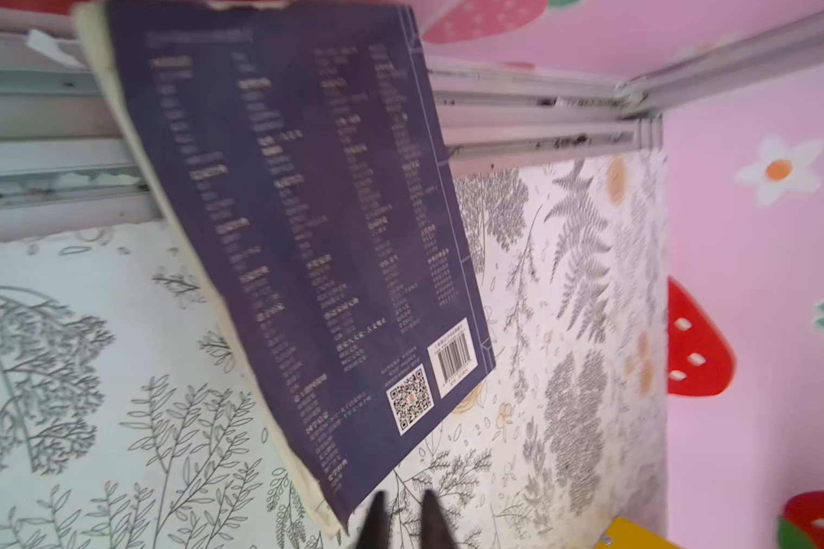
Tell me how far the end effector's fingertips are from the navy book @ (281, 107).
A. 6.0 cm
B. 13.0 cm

B

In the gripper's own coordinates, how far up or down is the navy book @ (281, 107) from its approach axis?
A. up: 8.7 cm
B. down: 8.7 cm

A

